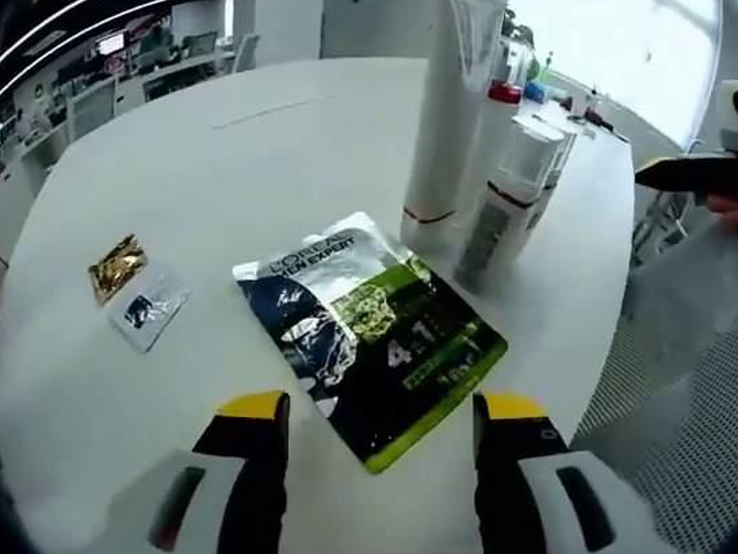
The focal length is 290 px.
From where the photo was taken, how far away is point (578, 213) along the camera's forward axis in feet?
0.955

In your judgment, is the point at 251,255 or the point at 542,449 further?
the point at 251,255

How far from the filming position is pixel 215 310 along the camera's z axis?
0.172 metres

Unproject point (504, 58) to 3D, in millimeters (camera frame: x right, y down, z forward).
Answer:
(88, -142, 131)

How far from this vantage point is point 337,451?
127 millimetres

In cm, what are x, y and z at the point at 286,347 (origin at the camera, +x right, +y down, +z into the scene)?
(-4.8, 4.1, 15.9)

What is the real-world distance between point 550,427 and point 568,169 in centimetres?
47.9

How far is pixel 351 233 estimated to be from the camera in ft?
0.737

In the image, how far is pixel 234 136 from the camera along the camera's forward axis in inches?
13.71

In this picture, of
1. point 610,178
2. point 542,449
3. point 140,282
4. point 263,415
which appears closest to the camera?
point 542,449

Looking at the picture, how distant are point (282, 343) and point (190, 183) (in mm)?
235

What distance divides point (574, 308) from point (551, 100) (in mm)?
1389

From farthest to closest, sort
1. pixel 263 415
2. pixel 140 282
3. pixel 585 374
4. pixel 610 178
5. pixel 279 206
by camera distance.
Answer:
pixel 610 178 → pixel 279 206 → pixel 140 282 → pixel 585 374 → pixel 263 415

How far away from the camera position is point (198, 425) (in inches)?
4.87

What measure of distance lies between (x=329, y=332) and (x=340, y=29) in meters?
3.830

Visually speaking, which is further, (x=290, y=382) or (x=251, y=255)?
(x=251, y=255)

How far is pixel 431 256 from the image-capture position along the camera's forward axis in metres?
0.217

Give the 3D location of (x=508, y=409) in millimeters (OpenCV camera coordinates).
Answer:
(50, 49, 87)

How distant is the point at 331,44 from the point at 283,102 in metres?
3.466

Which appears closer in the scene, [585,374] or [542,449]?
[542,449]

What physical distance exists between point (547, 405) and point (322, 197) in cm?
24.9

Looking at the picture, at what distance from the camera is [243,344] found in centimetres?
16.0

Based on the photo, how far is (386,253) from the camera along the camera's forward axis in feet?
0.701
